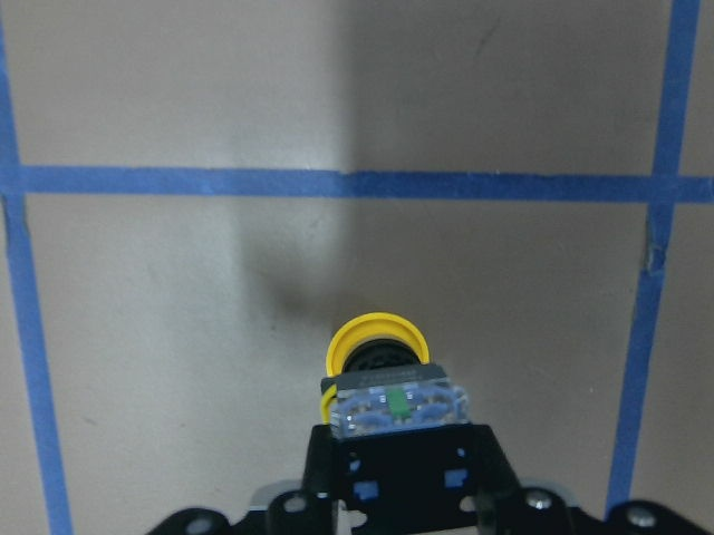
Query: What's the distance to pixel (694, 262) from the camera position? Tell me briefly.
Result: Maybe 20.2 cm.
Query: Tell me the distance from the viewpoint to pixel (499, 498). Answer in a sentence.
Result: I'd say 11.7 cm.
Query: Please tell me the depth of pixel (216, 220) as seen from the camera. Answer in a sentence.
Result: It's about 19.4 cm away.
Query: distance from pixel (158, 408) to pixel (216, 220)? Tell me briefly.
Result: About 8.2 cm.
Query: So how far away from us is pixel (206, 200) in this picture? Tell me briefly.
Result: Around 19.2 cm.
Query: What's the depth to pixel (151, 401)? Answer in a sentence.
Result: It's 21.1 cm away.
